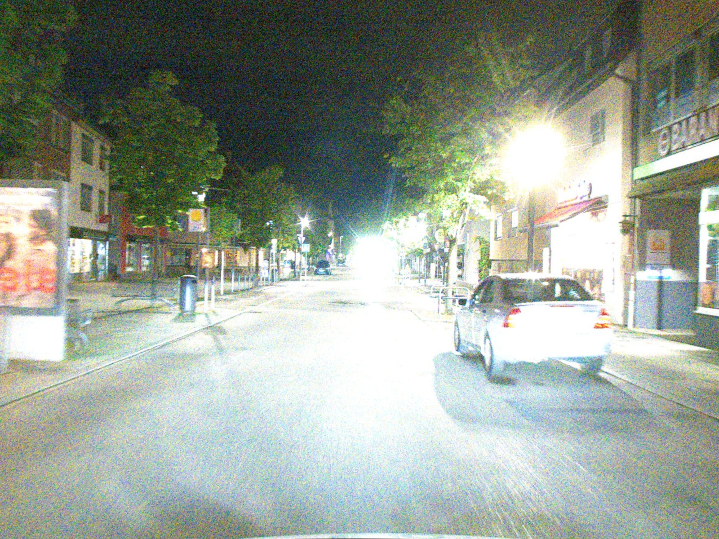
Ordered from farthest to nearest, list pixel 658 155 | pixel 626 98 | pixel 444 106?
pixel 444 106
pixel 626 98
pixel 658 155

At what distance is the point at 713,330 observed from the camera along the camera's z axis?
49.0ft

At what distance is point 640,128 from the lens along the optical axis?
1890 cm

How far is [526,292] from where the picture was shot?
32.8 ft

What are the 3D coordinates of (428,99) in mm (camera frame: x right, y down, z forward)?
(2126, -5029, 22604)

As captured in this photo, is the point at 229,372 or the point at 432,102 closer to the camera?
the point at 229,372

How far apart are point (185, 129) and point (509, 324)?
16.5 m

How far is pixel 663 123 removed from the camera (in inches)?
712

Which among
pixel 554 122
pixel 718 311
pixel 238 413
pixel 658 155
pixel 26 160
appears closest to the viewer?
pixel 238 413

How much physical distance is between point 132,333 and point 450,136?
15.0 meters

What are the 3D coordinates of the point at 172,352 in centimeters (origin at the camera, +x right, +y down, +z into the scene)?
(-320, 136, 1237)

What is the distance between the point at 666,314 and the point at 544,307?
10.5 meters

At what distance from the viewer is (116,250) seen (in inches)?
2053

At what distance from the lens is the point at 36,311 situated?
1085 centimetres

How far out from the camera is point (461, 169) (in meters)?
23.4

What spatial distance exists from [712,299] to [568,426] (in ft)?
32.1

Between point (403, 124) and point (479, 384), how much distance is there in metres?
13.9

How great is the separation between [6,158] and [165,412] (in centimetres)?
648

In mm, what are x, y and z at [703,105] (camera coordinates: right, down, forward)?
(7491, -3409, 15899)

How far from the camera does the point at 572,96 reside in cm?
2424

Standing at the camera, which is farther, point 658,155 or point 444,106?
point 444,106

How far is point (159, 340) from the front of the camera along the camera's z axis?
14046 mm

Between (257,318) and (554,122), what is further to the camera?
(554,122)
